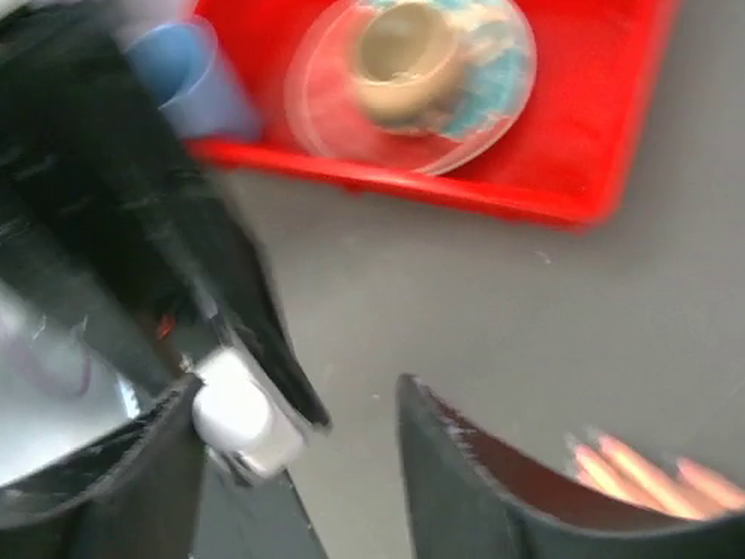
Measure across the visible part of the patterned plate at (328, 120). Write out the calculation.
Physical size ~ 23.1 cm
Opposite edges: (299, 49), (530, 89)
Size in the image = sqrt((530 - 299)**2 + (89 - 49)**2) = 234 px
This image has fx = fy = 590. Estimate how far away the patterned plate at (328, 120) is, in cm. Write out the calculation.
Distance from the camera = focal length * physical size / size in the image = 590 * 23.1 / 234 = 58.2 cm
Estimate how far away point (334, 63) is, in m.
0.583
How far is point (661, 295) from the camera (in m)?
0.455
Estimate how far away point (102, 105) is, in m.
0.137
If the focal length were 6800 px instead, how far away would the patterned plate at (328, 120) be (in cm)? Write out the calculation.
Distance from the camera = focal length * physical size / size in the image = 6800 * 23.1 / 234 = 671.3 cm
